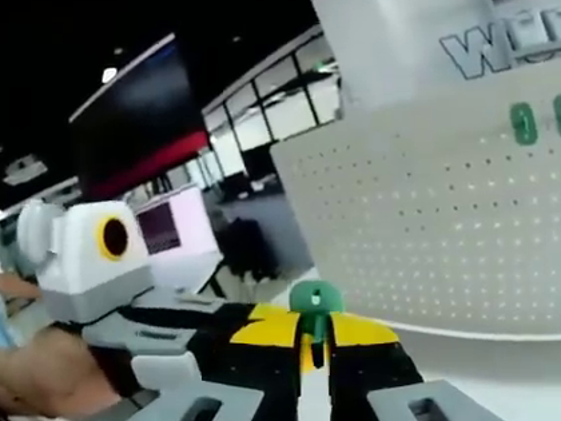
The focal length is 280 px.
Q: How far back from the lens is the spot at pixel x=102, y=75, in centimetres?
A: 236.2
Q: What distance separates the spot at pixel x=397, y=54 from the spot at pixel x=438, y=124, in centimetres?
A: 243.3
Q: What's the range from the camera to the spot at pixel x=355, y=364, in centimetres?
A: 7.4
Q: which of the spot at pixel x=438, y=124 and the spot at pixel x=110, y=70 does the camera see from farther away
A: spot at pixel x=110, y=70
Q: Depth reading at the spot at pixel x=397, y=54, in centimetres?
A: 212.1
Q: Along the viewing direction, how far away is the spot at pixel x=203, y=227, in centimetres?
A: 86.4
